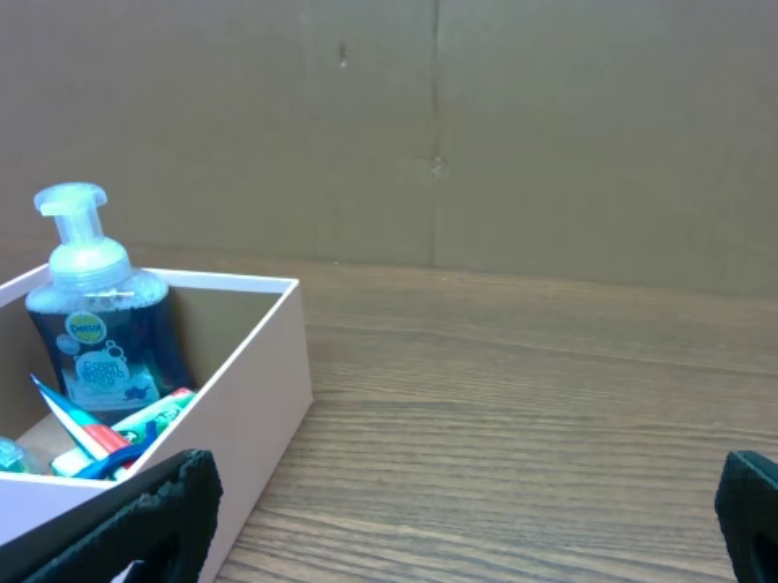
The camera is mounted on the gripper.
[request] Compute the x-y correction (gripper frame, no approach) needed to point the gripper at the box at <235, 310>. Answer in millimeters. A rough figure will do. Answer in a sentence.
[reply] In the gripper frame, pointing the fingers straight at the box at <235, 310> calls for a shift of 166 millimeters left and 101 millimeters down.
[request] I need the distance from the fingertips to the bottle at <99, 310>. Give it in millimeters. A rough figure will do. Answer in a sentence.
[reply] The bottle at <99, 310> is located 329 millimeters from the end effector's fingertips.
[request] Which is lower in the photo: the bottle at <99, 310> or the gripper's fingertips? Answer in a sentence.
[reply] The gripper's fingertips are lower in the photo.
